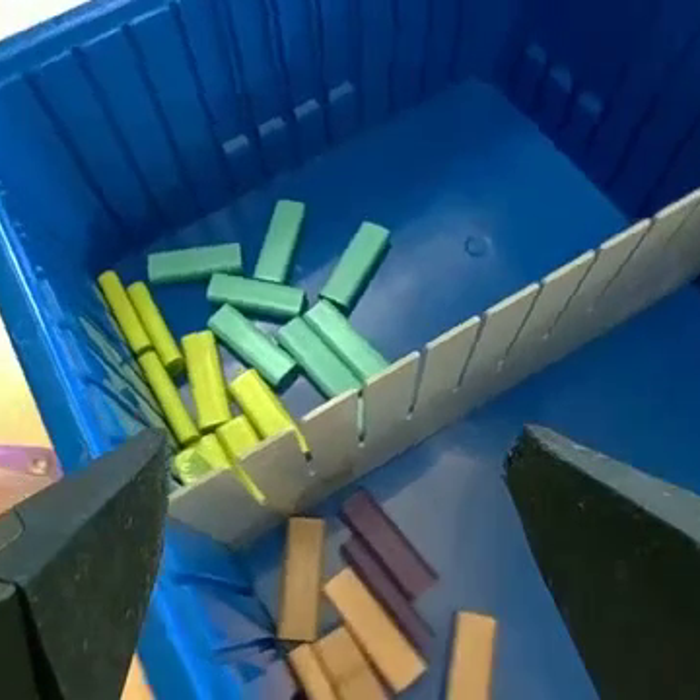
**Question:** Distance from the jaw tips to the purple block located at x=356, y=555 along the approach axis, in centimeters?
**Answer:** 24.1 cm

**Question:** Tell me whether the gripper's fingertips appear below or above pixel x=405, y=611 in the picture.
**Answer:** above

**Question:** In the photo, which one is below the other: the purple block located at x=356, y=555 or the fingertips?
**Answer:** the purple block located at x=356, y=555

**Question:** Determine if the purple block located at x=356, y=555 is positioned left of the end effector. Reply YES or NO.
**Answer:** NO

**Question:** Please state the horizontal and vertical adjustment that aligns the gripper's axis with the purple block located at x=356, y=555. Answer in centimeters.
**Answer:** right 3.2 cm; down 21.1 cm

